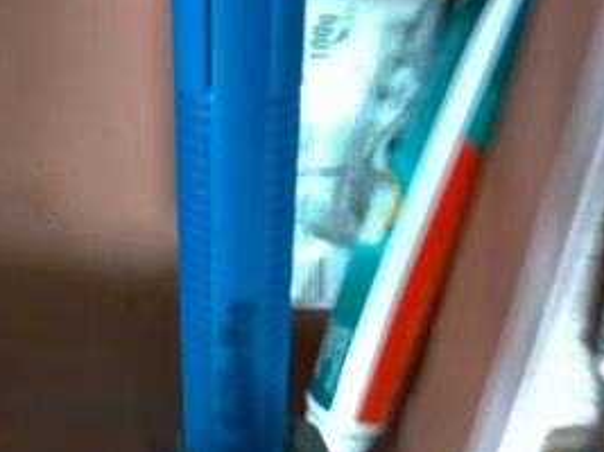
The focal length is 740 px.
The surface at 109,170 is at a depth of 216 millimeters.
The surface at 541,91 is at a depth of 154 millimeters.
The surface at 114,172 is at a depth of 216 millimeters.
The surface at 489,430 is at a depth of 160 millimeters.
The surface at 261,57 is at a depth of 62 millimeters.
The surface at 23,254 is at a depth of 223 millimeters.
